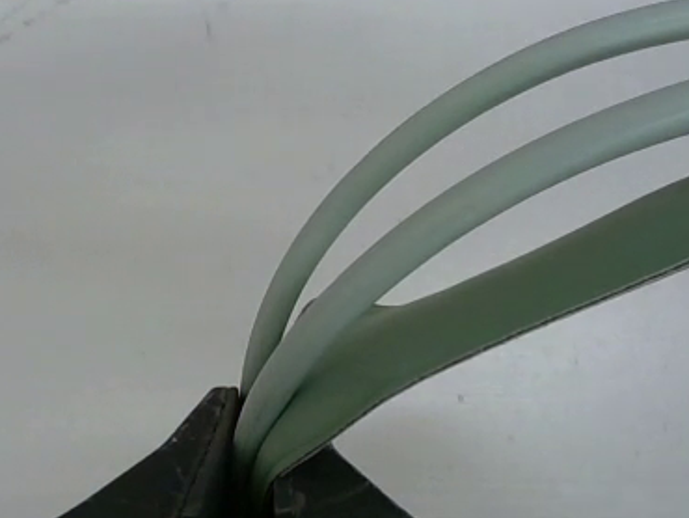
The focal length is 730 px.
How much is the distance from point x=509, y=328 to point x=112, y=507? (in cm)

~5.7 cm.

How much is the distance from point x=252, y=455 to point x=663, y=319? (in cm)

~44.5 cm.

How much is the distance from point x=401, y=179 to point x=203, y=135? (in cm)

~13.8 cm.

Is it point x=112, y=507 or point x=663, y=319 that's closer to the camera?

Point x=112, y=507.

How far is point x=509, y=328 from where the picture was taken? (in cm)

~10.1 cm.

